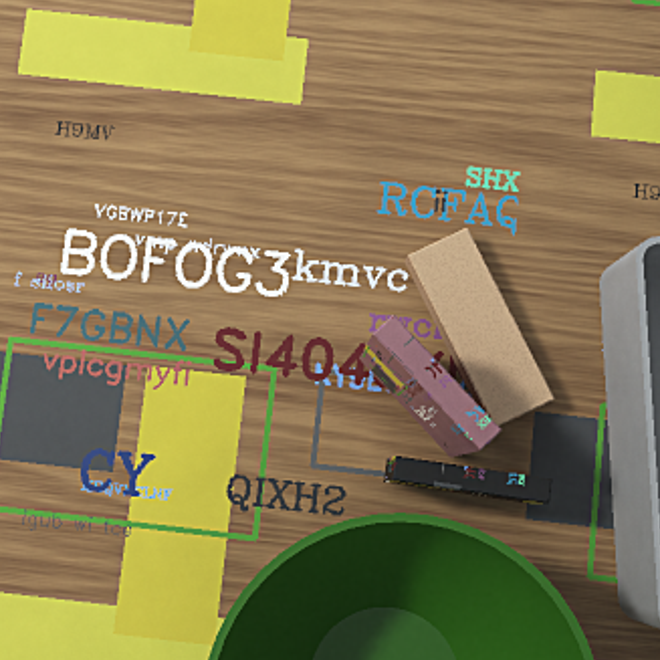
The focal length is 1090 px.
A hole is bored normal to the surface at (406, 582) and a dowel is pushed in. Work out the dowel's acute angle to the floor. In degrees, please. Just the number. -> 40
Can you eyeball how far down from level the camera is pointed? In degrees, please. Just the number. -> 81
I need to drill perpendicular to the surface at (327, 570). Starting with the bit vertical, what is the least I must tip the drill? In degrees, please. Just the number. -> 58
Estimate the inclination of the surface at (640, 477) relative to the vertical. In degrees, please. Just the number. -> 1
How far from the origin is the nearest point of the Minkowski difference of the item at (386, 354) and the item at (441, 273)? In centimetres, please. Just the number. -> 1.2
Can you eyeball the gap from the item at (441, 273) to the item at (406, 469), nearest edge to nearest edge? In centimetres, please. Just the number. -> 2.2
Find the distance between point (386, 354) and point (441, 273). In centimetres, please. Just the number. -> 8.5
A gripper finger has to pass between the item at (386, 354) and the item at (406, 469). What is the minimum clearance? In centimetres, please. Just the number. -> 0.5
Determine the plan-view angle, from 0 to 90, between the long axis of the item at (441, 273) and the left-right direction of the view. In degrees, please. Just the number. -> 64
